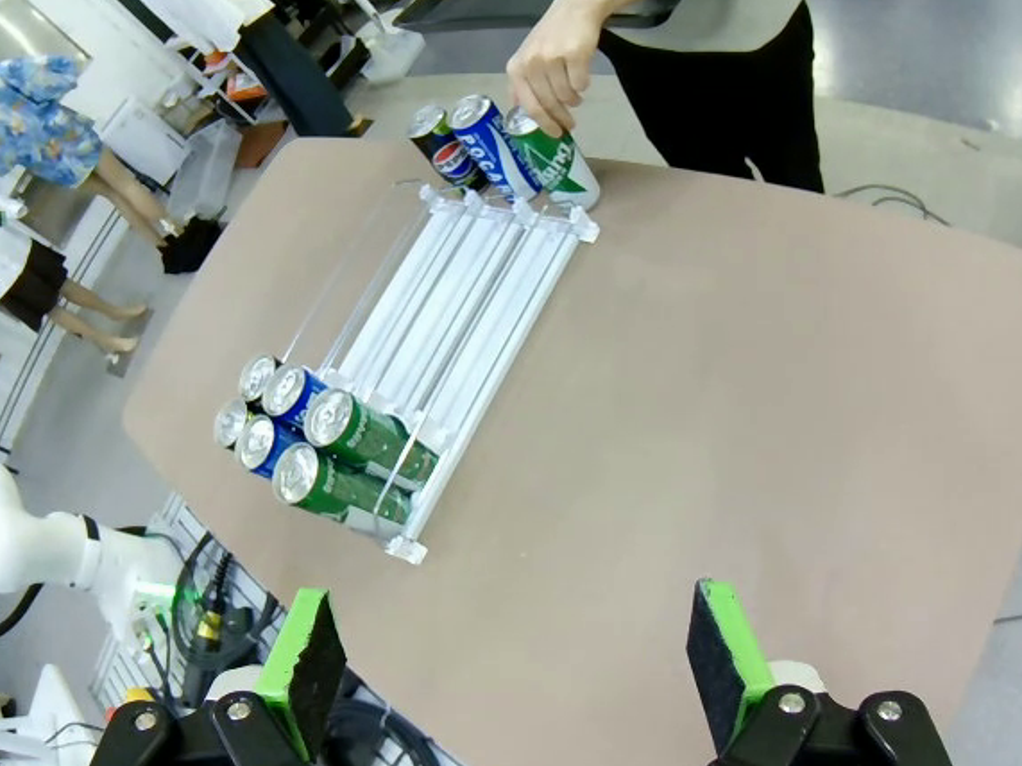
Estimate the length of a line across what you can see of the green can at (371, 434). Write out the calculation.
Actual size ≈ 5.0 cm
Endpoints: (356, 466), (383, 413)
Apparent size = √((383 - 356)² + (466 - 413)²) = 59 px
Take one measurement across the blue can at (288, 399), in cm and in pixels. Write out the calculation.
Actual size ≈ 5.2 cm
Endpoints: (276, 420), (307, 370)
Apparent size = √((307 - 276)² + (420 - 370)²) = 59 px
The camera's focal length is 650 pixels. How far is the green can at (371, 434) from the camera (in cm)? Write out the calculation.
Depth = focal length · actual size / apparent size = 650 · 5.0 / 59 = 55.1 cm
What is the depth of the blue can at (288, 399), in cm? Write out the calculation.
Depth = focal length · actual size / apparent size = 650 · 5.2 / 59 = 57.3 cm
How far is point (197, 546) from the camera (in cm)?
93.7
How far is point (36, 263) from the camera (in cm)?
231.3
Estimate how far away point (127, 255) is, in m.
3.46
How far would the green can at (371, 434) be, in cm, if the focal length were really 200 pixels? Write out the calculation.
Depth = focal length · actual size / apparent size = 200 · 5.0 / 59 = 16.9 cm
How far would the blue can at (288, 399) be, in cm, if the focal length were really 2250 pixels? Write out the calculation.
Depth = focal length · actual size / apparent size = 2250 · 5.2 / 59 = 198.3 cm
